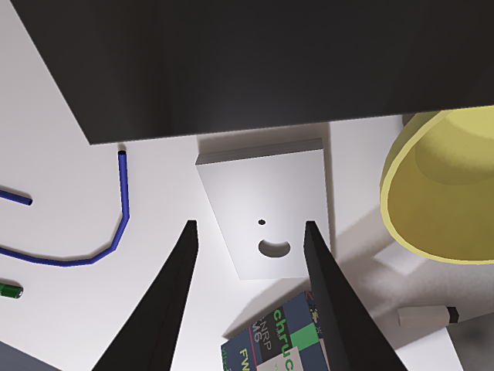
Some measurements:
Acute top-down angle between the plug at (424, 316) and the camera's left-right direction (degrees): 16 deg
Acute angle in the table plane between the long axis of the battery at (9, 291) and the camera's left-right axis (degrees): 12 deg
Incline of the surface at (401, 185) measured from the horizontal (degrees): 49 deg
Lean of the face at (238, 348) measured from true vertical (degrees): 19 deg
